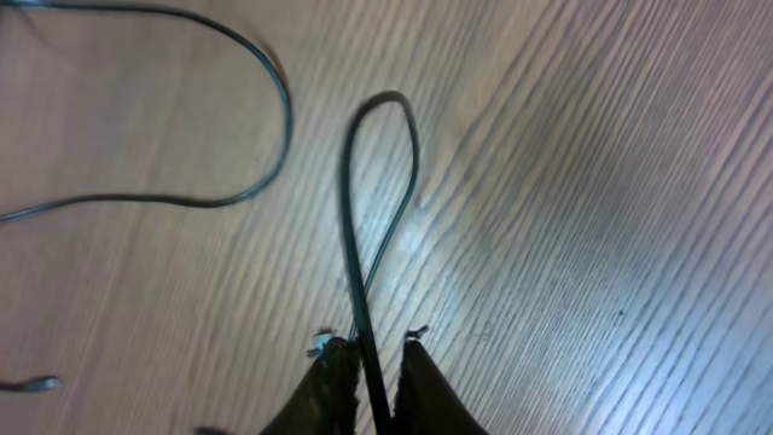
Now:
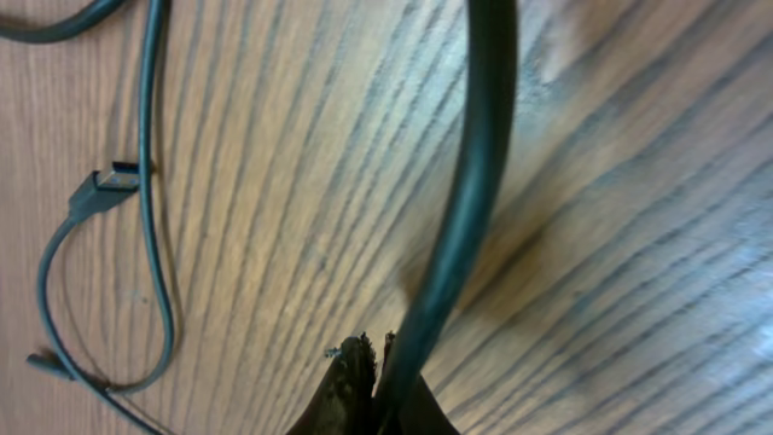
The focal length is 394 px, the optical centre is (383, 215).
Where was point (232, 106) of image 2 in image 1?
[302, 227]
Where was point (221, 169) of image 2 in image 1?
[294, 254]
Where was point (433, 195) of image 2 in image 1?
[388, 249]
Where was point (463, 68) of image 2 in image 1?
[393, 205]
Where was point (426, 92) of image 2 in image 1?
[382, 214]
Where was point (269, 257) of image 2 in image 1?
[317, 292]
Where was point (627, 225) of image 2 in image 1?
[452, 248]
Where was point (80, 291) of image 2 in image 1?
[178, 350]
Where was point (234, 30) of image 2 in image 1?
[306, 198]
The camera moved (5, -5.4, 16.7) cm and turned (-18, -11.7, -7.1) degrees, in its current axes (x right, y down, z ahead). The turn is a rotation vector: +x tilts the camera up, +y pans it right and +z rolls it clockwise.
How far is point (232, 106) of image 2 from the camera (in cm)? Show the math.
Same point in image 1: (302, 227)
Lens distortion: small
Without the rotation = (302, 227) rotated by (18, 11.7, 7.1) degrees = (389, 96)
Parallax in x = 389 - 232 = 157 px
Pixels from centre = 389 - 383 = 6 px
Depth = (focal length · move right - pixels from centre · move ahead) / parallax = (394 · 5 - 6 · 16.7) / 157 = (1970 - 100.2) / 157 = 1869.8 / 157 = 11.9 cm
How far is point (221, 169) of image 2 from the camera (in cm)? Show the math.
Same point in image 1: (294, 254)
Lens distortion: small
Without the rotation = (294, 254) rotated by (18, 11.7, 7.1) degrees = (379, 123)
Parallax in x = 379 - 221 = 158 px
Pixels from centre = 379 - 383 = -4 px
Depth = (focal length · move right - pixels from centre · move ahead) / parallax = (394 · 5 - (-4) · 16.7) / 158 = (1970 - (-66.8)) / 158 = 2036.8 / 158 = 12.9 cm
